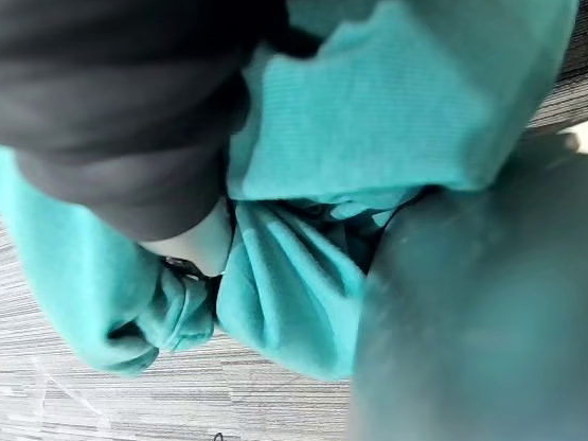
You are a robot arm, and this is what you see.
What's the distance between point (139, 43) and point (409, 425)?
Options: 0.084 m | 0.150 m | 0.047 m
0.150 m

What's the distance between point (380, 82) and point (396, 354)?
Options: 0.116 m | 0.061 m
0.116 m

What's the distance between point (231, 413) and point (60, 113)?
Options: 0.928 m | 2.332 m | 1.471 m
0.928 m

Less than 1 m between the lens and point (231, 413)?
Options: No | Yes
Yes

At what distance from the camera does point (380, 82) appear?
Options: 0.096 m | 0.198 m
0.096 m

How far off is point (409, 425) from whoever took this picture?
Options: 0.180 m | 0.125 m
0.125 m

